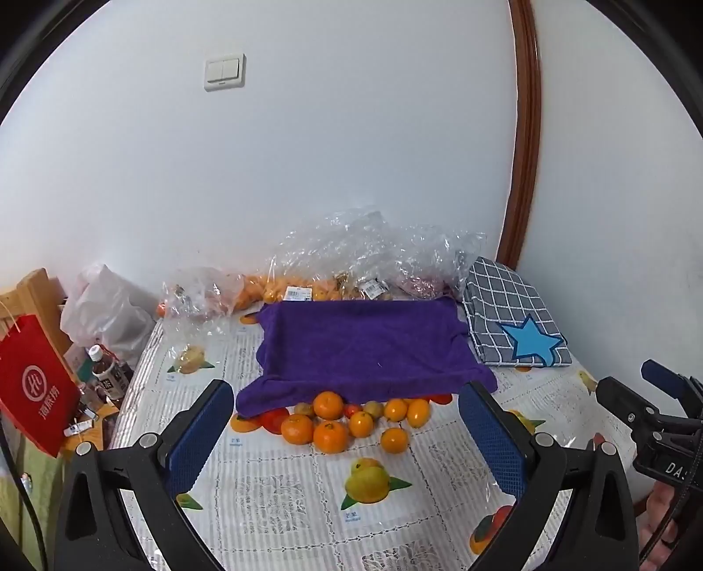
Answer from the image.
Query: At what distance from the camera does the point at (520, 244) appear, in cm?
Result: 70.8
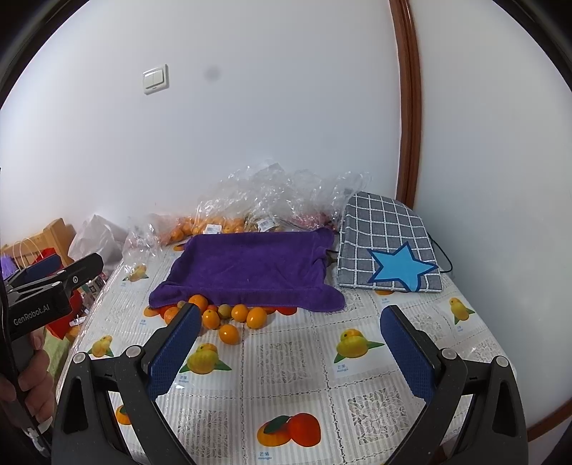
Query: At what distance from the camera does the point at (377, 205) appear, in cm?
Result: 58.3
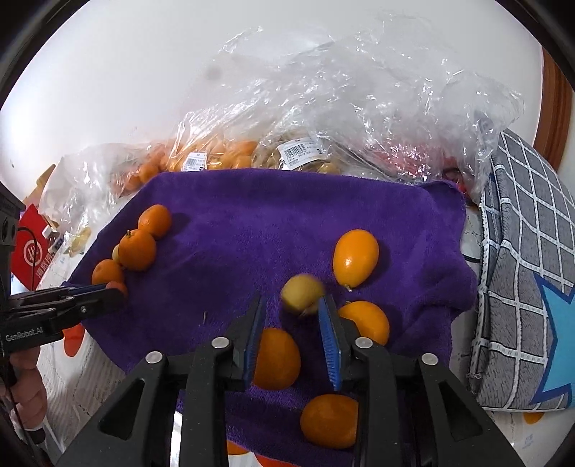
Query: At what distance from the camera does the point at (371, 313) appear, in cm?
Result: 10.9
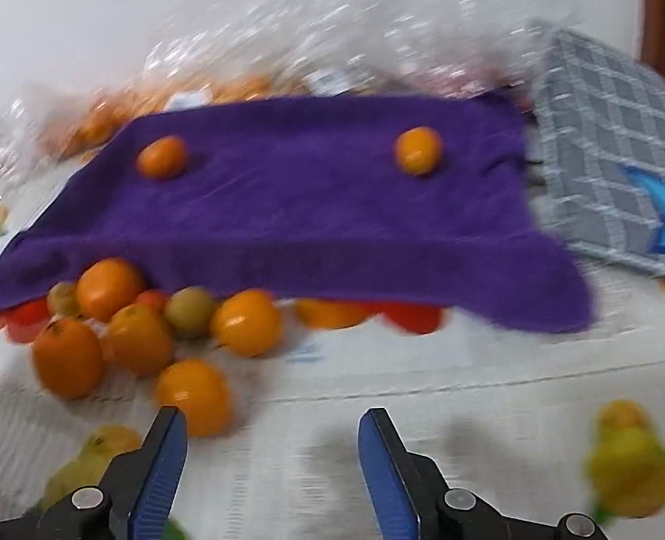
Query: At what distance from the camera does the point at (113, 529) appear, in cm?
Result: 6.0
